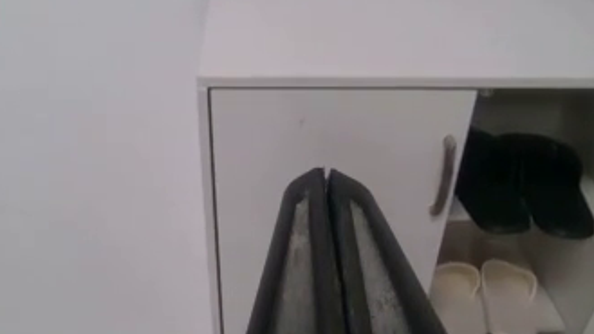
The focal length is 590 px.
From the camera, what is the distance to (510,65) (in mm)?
524

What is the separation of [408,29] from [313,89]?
0.481ft

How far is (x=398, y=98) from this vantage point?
51.3 cm

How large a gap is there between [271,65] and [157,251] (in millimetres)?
530

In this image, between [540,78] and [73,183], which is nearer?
[540,78]

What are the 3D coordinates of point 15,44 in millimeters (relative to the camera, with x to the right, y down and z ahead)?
(-351, -152, 741)

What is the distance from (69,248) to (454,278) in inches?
23.16

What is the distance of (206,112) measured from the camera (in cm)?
49.2

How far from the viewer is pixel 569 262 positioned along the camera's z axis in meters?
0.802

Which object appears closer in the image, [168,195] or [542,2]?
[542,2]

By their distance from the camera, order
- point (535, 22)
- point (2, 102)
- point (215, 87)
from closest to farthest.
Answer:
1. point (215, 87)
2. point (535, 22)
3. point (2, 102)

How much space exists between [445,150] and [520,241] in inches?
18.42

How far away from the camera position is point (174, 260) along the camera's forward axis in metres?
0.950

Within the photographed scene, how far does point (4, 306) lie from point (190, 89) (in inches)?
20.84

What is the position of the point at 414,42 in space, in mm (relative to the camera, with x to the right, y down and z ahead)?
(107, -113, 561)

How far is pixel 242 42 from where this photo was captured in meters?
0.542

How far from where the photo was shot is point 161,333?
1.040m

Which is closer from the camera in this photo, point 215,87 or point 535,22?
point 215,87

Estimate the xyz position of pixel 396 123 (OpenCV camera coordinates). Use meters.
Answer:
(0.085, -0.037, 0.526)

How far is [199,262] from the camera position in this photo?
95.2 cm

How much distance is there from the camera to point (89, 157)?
83.4 centimetres

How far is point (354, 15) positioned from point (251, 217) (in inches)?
9.17

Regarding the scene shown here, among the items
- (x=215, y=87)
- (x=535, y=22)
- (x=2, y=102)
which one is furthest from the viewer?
(x=2, y=102)
